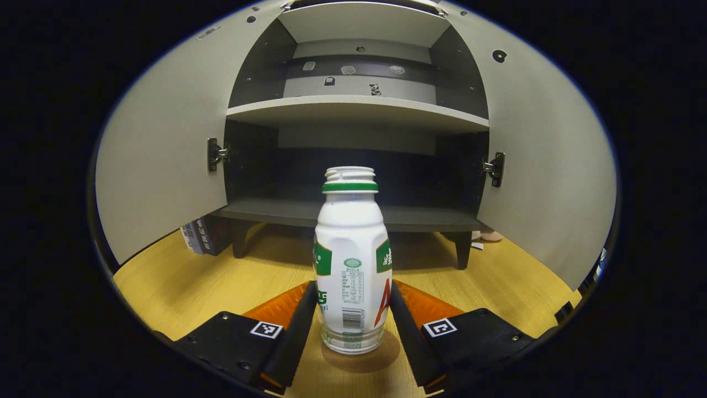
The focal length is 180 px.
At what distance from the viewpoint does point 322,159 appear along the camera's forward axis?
0.49 meters

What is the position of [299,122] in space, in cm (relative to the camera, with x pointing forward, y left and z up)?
(37.1, 13.0, 21.6)

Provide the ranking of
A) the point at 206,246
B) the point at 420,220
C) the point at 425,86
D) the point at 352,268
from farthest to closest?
1. the point at 425,86
2. the point at 206,246
3. the point at 420,220
4. the point at 352,268

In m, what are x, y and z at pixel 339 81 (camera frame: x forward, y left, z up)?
(0.428, 0.041, 0.424)

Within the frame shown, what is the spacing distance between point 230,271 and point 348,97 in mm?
401

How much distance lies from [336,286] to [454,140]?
0.42 meters

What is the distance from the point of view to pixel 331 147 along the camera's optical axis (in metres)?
0.48

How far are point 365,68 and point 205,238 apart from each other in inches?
27.24

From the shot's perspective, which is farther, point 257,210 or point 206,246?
point 206,246

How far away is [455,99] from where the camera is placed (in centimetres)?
32.4

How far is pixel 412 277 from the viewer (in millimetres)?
292

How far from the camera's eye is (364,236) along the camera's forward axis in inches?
3.84

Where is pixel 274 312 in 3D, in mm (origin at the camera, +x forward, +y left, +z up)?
(83, 50, -80)

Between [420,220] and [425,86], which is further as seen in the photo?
[425,86]

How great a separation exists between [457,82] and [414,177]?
1.129 feet

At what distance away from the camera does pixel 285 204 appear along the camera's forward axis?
28.7 cm

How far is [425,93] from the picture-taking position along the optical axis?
17.00 inches

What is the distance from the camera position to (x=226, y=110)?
0.21m

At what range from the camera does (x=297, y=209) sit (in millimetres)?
268

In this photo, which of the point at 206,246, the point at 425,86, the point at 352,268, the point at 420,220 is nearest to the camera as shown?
the point at 352,268

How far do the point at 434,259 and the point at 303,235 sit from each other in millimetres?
319

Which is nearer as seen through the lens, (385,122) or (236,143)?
(236,143)

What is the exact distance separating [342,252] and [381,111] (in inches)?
10.02
